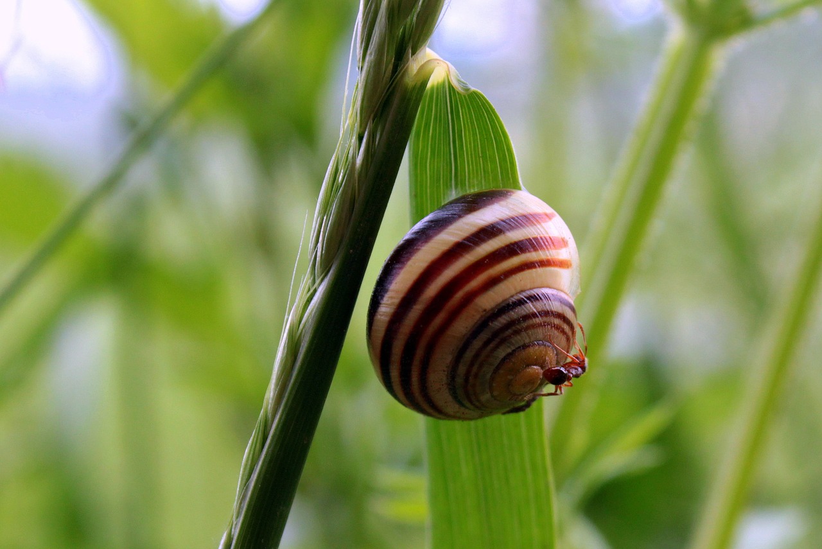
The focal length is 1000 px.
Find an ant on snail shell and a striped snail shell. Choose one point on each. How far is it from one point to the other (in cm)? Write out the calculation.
Ant on snail shell: pixel (560, 372), depth ~ 8.8 cm
Striped snail shell: pixel (478, 308), depth ~ 8.3 cm
Difference in the image plane ~ 1.0 cm
Depth difference = 8.8 - 8.3 = 0.5 cm
Distance = sqrt(difference in the image plane**2 + depth difference**2) = sqrt(1.0**2 + 0.5**2) = 1.1 cm
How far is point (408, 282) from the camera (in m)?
0.08
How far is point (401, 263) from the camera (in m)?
0.08
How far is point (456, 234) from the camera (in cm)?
8.1
